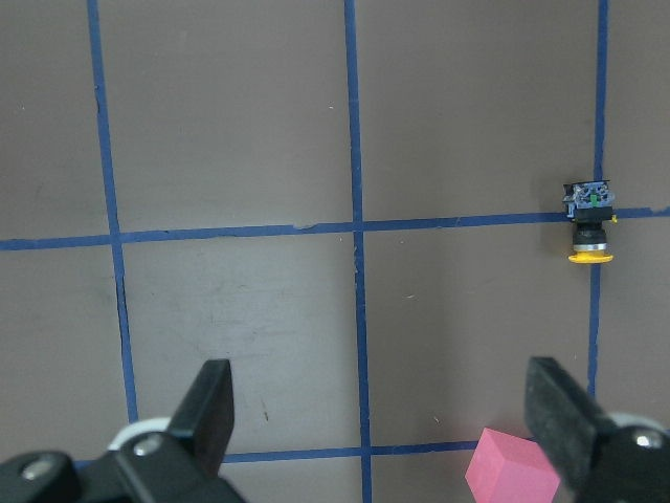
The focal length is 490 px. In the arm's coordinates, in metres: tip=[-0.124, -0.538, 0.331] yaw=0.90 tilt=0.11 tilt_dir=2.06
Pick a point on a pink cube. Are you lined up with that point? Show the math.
Pink cube: pixel (510, 471)
Where the gripper would land: (349, 253)
Offset right in the picture ≈ 0.144 m
Offset up in the picture ≈ -0.200 m
Picture right, in the arm's axes = (cos(yaw), sin(yaw)) = (cos(0.90), sin(0.90)) = (0.622, 0.783)
Picture up, in the arm's axes = (-sin(yaw), cos(yaw)) = (-0.783, 0.622)
Move = offset right × picture right + offset up × picture up = 0.144 × (0.622, 0.783) + (-0.200) × (-0.783, 0.622) = (0.246, -0.012) m
Goal = tip + move = (-0.124, -0.538) + (0.246, -0.012) = (0.122, -0.550) m
Length of the move = √(0.246² + (-0.012)²) = 0.246 m
Lined up (within 0.02 m)? 0.246 ≥ 0.02, so no
